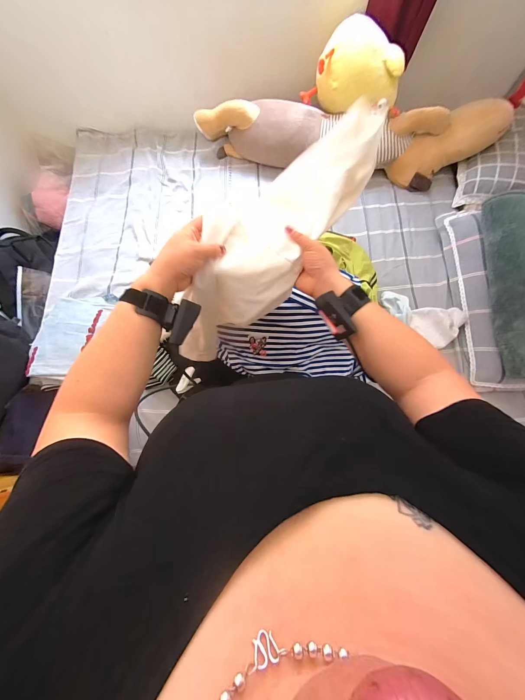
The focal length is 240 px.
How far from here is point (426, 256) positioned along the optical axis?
1017mm

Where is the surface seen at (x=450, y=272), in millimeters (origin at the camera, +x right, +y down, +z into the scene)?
(753, -310, 979)

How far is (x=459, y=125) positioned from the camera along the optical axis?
974 mm

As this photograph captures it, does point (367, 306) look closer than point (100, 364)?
No

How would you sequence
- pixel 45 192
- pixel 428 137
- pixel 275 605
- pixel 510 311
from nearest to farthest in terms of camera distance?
pixel 275 605, pixel 510 311, pixel 428 137, pixel 45 192

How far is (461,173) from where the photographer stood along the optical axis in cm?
106.5

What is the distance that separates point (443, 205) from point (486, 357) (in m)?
0.73

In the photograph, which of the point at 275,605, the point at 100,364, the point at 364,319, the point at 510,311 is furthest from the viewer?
the point at 510,311

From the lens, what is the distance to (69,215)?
106.4cm

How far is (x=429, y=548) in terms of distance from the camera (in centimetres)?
14.6

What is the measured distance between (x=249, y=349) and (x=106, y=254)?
762mm

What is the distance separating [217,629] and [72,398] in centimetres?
25.9

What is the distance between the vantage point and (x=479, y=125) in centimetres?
97.0

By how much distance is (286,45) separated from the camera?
109.1cm

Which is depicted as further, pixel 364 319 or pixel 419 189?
pixel 419 189

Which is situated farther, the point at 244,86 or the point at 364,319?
the point at 244,86

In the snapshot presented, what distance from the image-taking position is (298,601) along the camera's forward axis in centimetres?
14.2

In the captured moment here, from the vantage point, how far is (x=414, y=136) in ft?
3.35

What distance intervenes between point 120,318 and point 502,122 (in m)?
1.58

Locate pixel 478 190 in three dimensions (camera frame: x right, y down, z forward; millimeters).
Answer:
(928, -686, 1050)

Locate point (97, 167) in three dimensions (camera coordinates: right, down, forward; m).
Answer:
(-0.763, -0.841, 1.127)

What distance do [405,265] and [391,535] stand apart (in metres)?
1.10

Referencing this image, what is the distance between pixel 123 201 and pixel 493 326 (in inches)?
60.66
